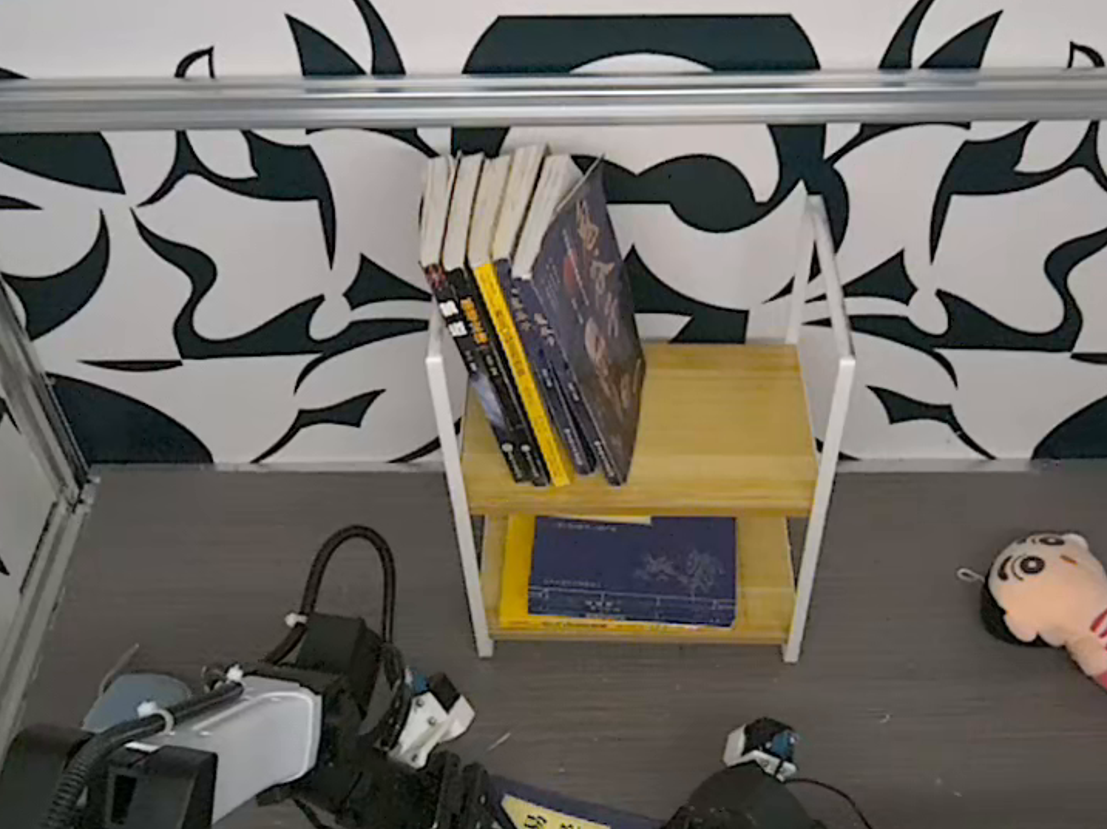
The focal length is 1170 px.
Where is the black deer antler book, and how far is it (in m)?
(504, 383), 0.860 m
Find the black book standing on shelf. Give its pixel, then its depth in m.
(443, 281), 0.798 m
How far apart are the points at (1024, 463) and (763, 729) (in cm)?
59.5
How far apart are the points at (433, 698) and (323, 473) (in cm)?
40.4
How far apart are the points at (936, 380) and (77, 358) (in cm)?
87.5
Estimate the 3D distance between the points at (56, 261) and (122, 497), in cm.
27.0
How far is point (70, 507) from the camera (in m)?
1.264
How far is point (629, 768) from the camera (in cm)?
101.0
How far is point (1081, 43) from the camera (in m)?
0.951
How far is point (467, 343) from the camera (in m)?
0.838
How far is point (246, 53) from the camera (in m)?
0.946
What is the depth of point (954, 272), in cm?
111.3
